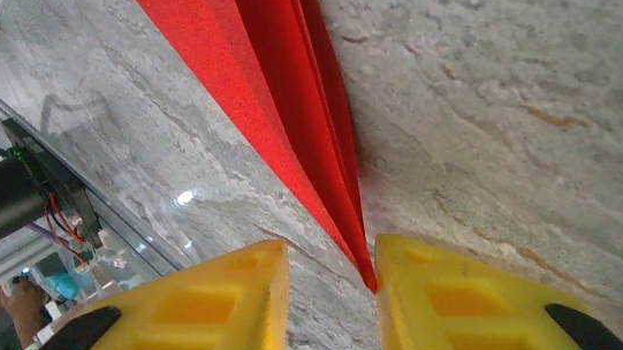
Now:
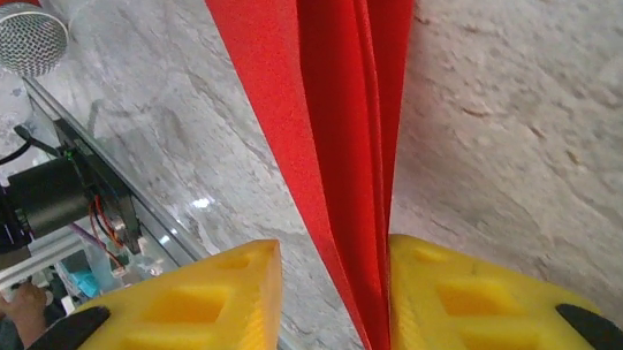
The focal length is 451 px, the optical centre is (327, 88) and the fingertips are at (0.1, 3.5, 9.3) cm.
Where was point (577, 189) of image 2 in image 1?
[457, 107]
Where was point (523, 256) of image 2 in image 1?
[421, 189]
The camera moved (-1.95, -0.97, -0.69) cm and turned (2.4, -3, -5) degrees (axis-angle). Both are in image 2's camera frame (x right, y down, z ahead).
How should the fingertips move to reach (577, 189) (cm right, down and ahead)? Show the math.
Match in image 1: (457, 107)
Lens distortion: small
With the camera's turn undone = (457, 107) rotated by (-2.4, 3, 5) degrees = (480, 139)
Disparity in x = 480 - 577 = -97 px
Pixels from centre = 480 - 327 = 153 px
Depth = (focal length * move right - pixels from centre * move ahead) / disparity = (451 * (-1.95) - 153 * (-0.69)) / (-97) = (-879.45 - (-105.57)) / (-97) = -773.88 / (-97) = 8.0 cm
Right of the camera = (x - centre x) * depth / focal length = (577 - 327) * 8.0 / 451 = 4.4 cm
Down from the camera = (y - centre y) * depth / focal length = (189 - 88) * 8.0 / 451 = 1.8 cm
From the fingertips = (right, down, depth) - fingertips = (4.4, 1.8, 8.0) - (0.1, 3.5, 9.3) = (4.3, -1.7, -1.3) cm
Is that point where the fingertips would close? no
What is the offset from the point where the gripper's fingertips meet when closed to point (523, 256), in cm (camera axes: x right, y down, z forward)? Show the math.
Match in image 1: (421, 189)
Lens distortion: small
With the camera's turn undone = (421, 189) rotated by (-2.4, 3, 5) degrees = (437, 219)
Disparity in x = 437 - 523 = -86 px
Pixels from centre = 437 - 327 = 110 px
Depth = (focal length * move right - pixels from centre * move ahead) / disparity = (451 * (-1.95) - 110 * (-0.69)) / (-86) = (-879.45 - (-75.9)) / (-86) = -803.55 / (-86) = 9.3 cm
Right of the camera = (x - centre x) * depth / focal length = (523 - 327) * 9.3 / 451 = 4.0 cm
Down from the camera = (y - centre y) * depth / focal length = (256 - 88) * 9.3 / 451 = 3.5 cm
From the fingertips = (right, down, depth) - fingertips = (4.0, 3.5, 9.3) - (0.1, 3.5, 9.3) = (3.9, 0.0, 0.0) cm
Is that point where the fingertips would close? maybe
